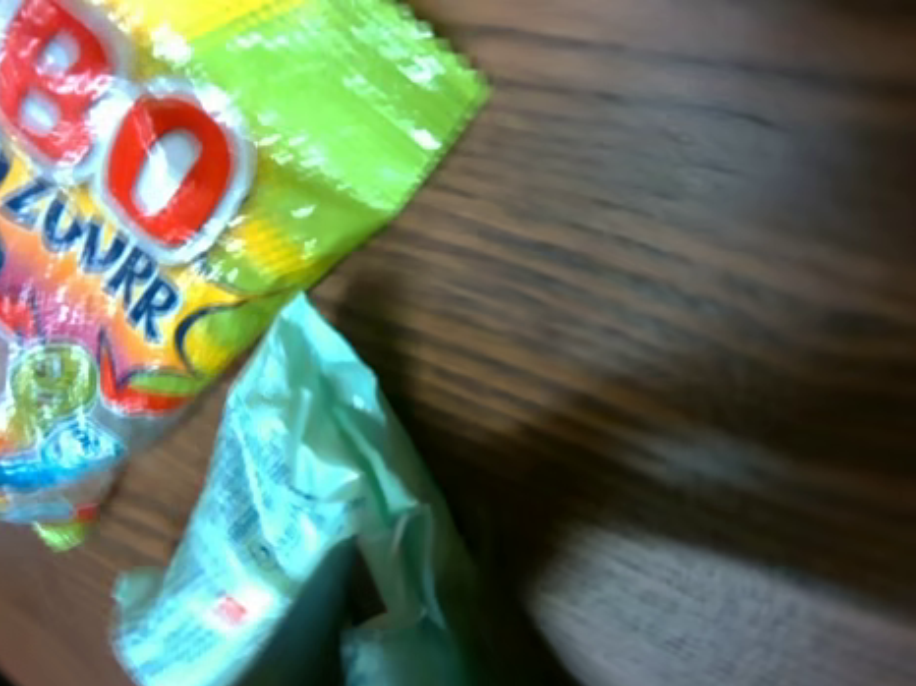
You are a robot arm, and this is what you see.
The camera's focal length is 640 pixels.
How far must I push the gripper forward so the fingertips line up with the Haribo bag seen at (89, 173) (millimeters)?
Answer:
Approx. 25 millimeters.
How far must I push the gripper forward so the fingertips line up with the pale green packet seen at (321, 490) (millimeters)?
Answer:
Approx. 7 millimeters.
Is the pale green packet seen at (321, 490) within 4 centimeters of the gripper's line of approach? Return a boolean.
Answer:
True
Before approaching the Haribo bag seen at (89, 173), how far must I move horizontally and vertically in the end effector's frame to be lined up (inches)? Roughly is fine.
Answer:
2 inches to the left / 2 inches up.
